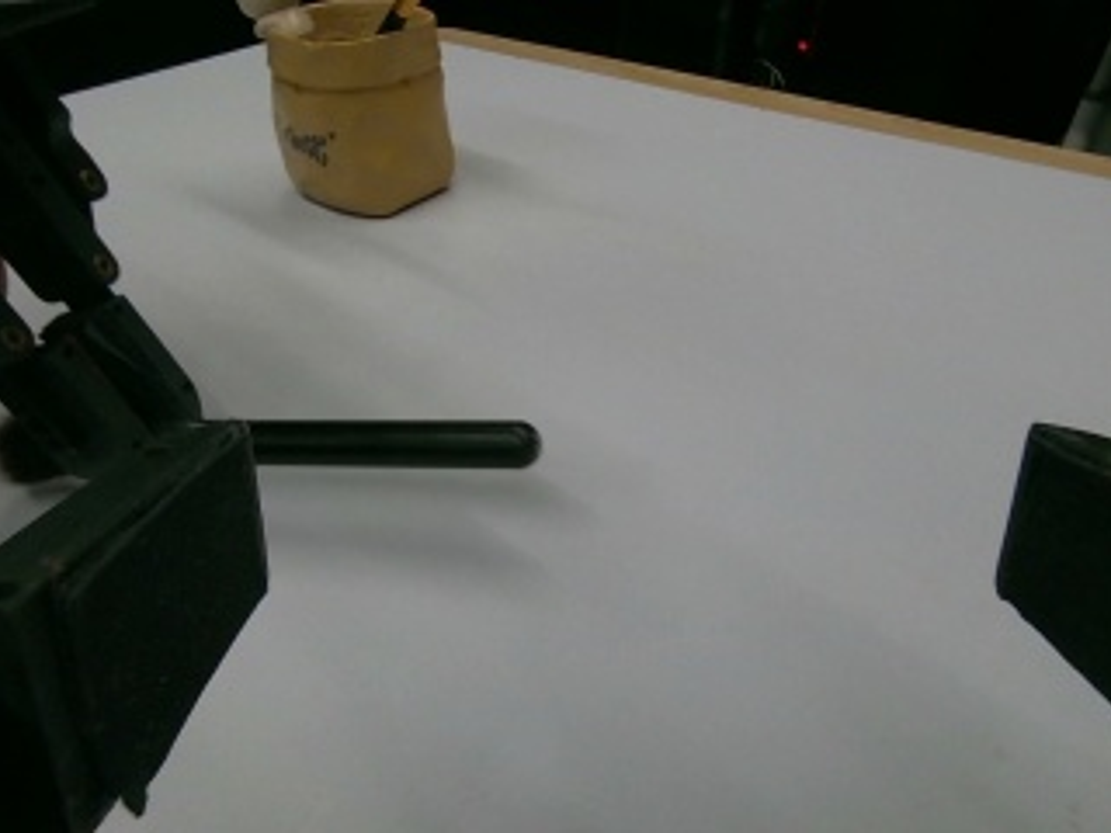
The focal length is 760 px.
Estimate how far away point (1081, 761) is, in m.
0.146
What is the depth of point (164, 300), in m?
0.296
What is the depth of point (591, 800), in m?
0.144
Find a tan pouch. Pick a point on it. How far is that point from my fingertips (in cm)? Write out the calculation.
Where the fingertips would meet: at (620, 460), depth: about 11.2 cm
Tan pouch: at (355, 109), depth: about 31.7 cm
Ahead = object depth - fingertip depth = 31.7 - 11.2 = 20.5 cm
Right of the fingertips: about -9.5 cm
Down from the fingertips: about -13.6 cm
Distance = sqrt(ahead^2 + right^2 + down^2) = sqrt(20.5^2 + (-9.5)^2 + (-13.6)^2) = 26.4 cm
